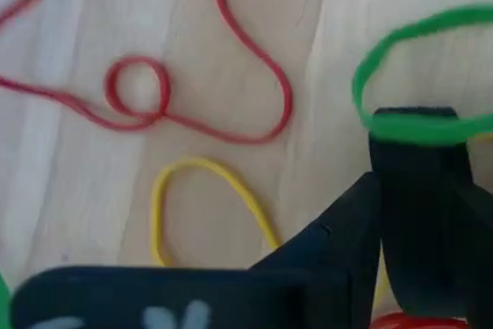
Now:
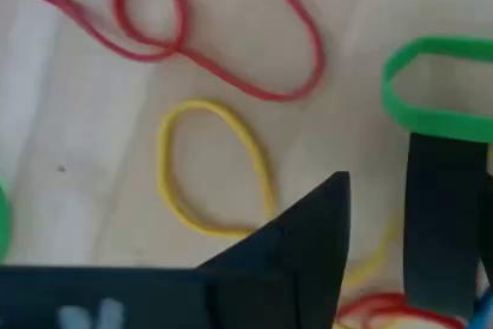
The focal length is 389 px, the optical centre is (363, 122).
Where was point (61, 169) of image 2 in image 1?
[64, 258]
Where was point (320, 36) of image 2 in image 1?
[286, 72]
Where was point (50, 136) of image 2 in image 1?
[55, 227]
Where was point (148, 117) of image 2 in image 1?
[144, 185]
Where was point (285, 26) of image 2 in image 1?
[255, 72]
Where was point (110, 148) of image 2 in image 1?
[111, 225]
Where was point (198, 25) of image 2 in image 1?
[180, 89]
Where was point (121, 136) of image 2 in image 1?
[120, 211]
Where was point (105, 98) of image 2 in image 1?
[104, 176]
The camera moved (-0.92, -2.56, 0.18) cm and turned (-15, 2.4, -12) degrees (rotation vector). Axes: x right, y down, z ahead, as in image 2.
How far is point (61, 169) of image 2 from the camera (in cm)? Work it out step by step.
Same point in image 1: (64, 258)
Lens distortion: small
Without the rotation = (64, 258) rotated by (15, -2.4, 12) degrees = (37, 89)
Parallax in y = 89 - 169 = -80 px
Pixels from centre = 89 - 122 = -33 px
Depth = (focal length * move down - pixels from centre * move ahead) / parallax = (389 * (-2.56) - (-33) * 0.18) / (-80) = (-995.84 - (-5.94)) / (-80) = -989.9 / (-80) = 12.4 cm
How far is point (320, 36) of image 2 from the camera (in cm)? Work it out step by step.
Same point in image 1: (286, 72)
Lens distortion: small
Without the rotation = (286, 72) rotated by (15, -2.4, 12) degrees = (287, -57)
Parallax in y = -57 - 36 = -93 px
Pixels from centre = -57 - 122 = -179 px
Depth = (focal length * move down - pixels from centre * move ahead) / parallax = (389 * (-2.56) - (-179) * 0.18) / (-93) = (-995.84 - (-32.22)) / (-93) = -963.62 / (-93) = 10.4 cm
